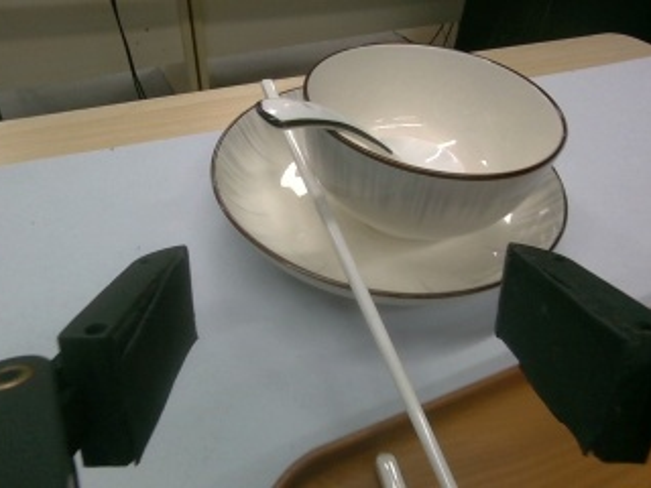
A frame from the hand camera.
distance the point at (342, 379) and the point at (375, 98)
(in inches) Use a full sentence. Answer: Measured in 3D, the distance from the point at (342, 379) to the point at (375, 98) is 5.8 inches.
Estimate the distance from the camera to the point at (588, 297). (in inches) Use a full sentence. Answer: Looking through the camera, the point at (588, 297) is about 3.0 inches away.
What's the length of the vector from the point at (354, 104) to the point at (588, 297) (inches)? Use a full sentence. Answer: Going straight from the point at (354, 104) to the point at (588, 297) covers 7.1 inches.
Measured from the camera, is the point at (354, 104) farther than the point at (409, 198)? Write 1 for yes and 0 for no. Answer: 1
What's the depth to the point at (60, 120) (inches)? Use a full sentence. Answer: The camera sees the point at (60, 120) at a depth of 13.2 inches.
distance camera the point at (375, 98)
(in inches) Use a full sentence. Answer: The z-distance from the camera to the point at (375, 98) is 9.4 inches.
